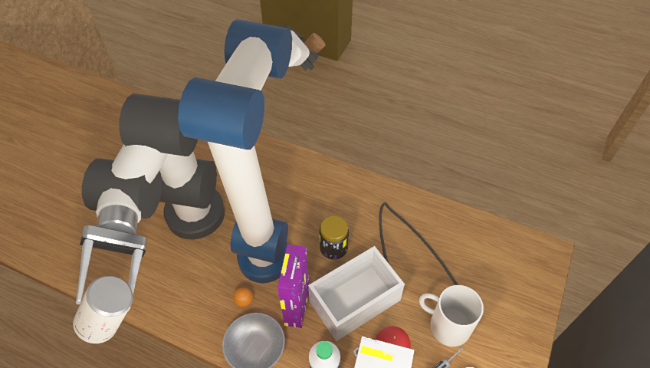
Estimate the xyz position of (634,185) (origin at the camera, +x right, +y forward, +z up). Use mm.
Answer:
(1287, 2304, -8)

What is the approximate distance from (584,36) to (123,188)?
8.487 feet

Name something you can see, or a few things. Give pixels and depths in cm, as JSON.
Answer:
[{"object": "jar", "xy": [333, 237], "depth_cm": 119.1}, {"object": "can", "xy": [103, 309], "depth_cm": 88.4}]

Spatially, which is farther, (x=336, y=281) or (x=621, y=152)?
(x=621, y=152)

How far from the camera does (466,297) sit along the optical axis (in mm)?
1131

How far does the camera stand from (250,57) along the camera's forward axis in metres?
0.902

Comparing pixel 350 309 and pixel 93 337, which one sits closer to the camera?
pixel 93 337

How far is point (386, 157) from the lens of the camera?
94.46 inches

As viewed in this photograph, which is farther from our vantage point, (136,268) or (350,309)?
(350,309)

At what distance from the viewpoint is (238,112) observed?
0.769 metres

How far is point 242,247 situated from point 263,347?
213 mm

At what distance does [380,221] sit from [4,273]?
5.158ft

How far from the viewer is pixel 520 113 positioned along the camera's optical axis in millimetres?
2538

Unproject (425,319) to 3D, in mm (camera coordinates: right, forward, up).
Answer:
(216, 1186, -290)

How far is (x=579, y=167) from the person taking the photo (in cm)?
236.0

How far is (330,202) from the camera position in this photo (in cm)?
135.8

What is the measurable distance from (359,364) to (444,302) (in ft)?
0.936

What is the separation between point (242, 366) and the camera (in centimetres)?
111.7
